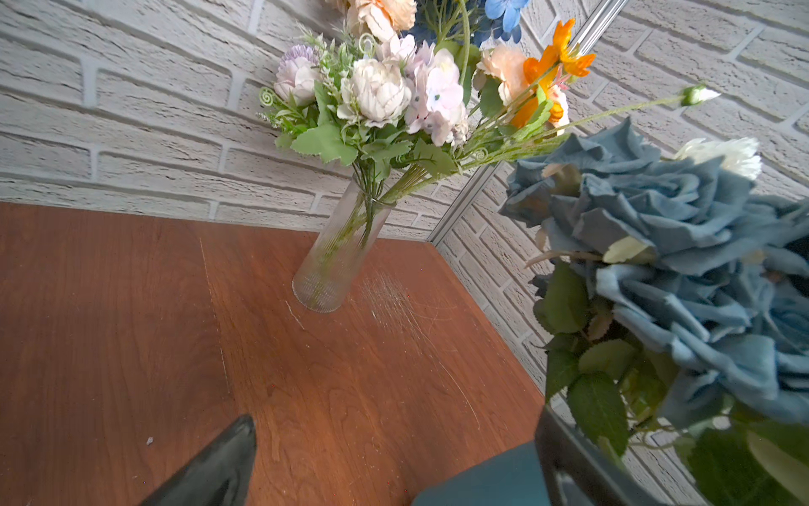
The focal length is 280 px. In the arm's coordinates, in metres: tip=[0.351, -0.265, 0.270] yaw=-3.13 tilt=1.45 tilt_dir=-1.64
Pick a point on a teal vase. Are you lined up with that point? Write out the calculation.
Teal vase: pixel (481, 482)
Where the gripper would land if lowered vertically: below the image
Gap right in the image ≈ 0.165 m
Gap up in the image ≈ 0.054 m
Image right, in the arm's axes = (cos(yaw), sin(yaw)) = (cos(-3.13), sin(-3.13)) = (-1.000, -0.012)
Image up, in the arm's axes = (-sin(yaw), cos(yaw)) = (0.012, -1.000)
Move = gap right × image right + gap up × image up = 0.165 × (-1.000, -0.012) + 0.054 × (0.012, -1.000) = (-0.164, -0.056) m
New position = tip + move = (0.351, -0.265) + (-0.164, -0.056) = (0.187, -0.321) m
Distance to move = √((-0.164)² + (-0.056)²) = 0.173 m
Lined up (within 0.02 m)? 0.173 ≥ 0.02, so no
